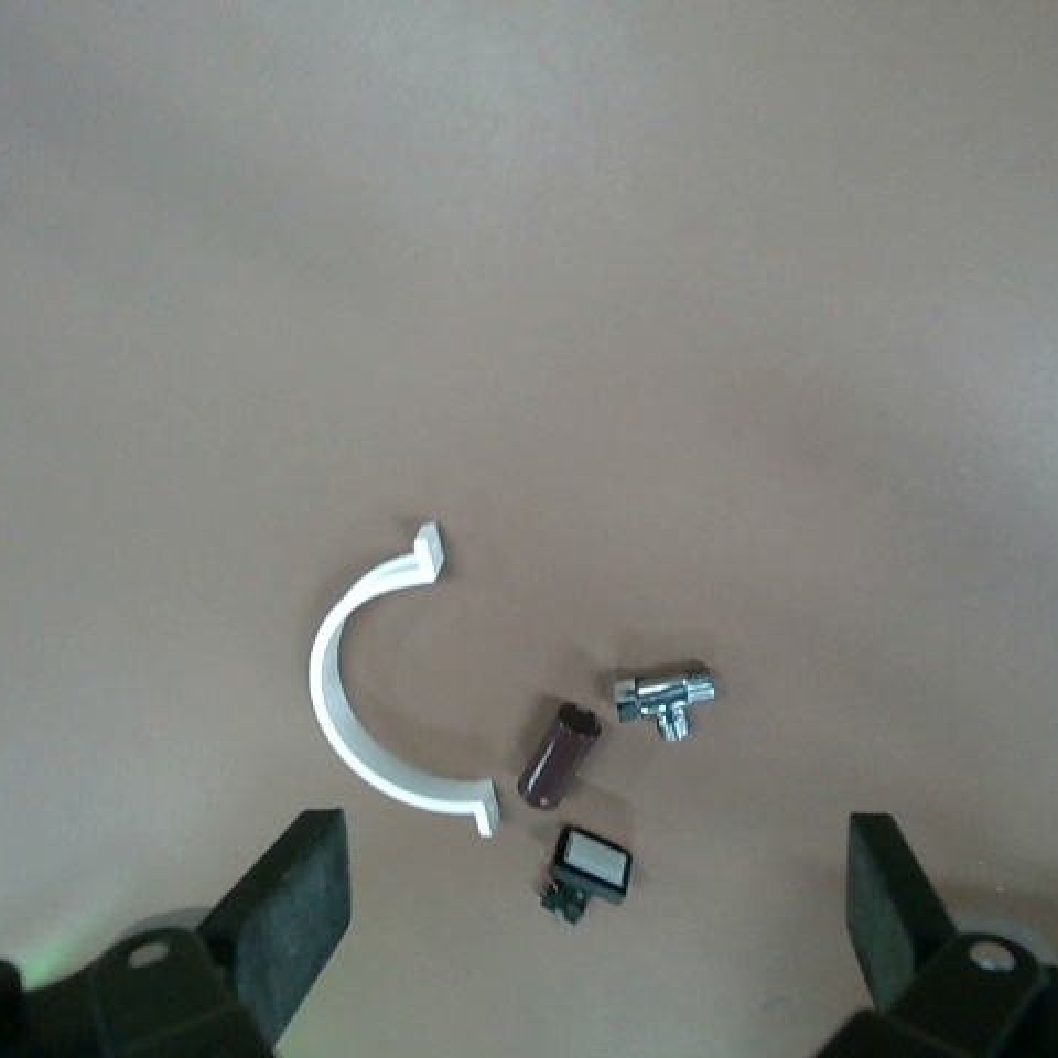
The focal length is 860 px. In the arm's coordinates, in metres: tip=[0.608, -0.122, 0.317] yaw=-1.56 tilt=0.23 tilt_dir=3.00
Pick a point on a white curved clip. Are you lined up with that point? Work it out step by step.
White curved clip: pixel (371, 761)
Spot straight below the gripper: (651, 470)
Gap right in the picture ≈ -0.175 m
Gap up in the picture ≈ -0.179 m
Picture right, in the arm's axes = (cos(yaw), sin(yaw)) = (cos(-1.56), sin(-1.56)) = (0.011, -1.000)
Picture up, in the arm's axes = (-sin(yaw), cos(yaw)) = (1.000, 0.011)
Move = gap right · picture right + gap up · picture up = -0.175 · (0.011, -1.000) + (-0.179) · (1.000, 0.011) = (-0.181, 0.173) m
New position = tip + move = (0.608, -0.122) + (-0.181, 0.173) = (0.427, 0.051) m
Length of the move = √((-0.181)² + 0.173²) = 0.250 m
Lined up (within 0.02 m)? 0.250 ≥ 0.02, so no
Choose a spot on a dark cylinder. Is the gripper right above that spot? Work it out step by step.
Dark cylinder: pixel (543, 783)
Spot straight below the gripper: (651, 470)
Gap right in the picture ≈ -0.067 m
Gap up in the picture ≈ -0.187 m
Picture right, in the arm's axes = (cos(yaw), sin(yaw)) = (cos(-1.56), sin(-1.56)) = (0.011, -1.000)
Picture up, in the arm's axes = (-sin(yaw), cos(yaw)) = (1.000, 0.011)
Move = gap right · picture right + gap up · picture up = -0.067 · (0.011, -1.000) + (-0.187) · (1.000, 0.011) = (-0.188, 0.065) m
New position = tip + move = (0.608, -0.122) + (-0.188, 0.065) = (0.420, -0.057) m
Length of the move = √((-0.188)² + 0.065²) = 0.199 m
Lined up (within 0.02 m)? 0.199 ≥ 0.02, so no
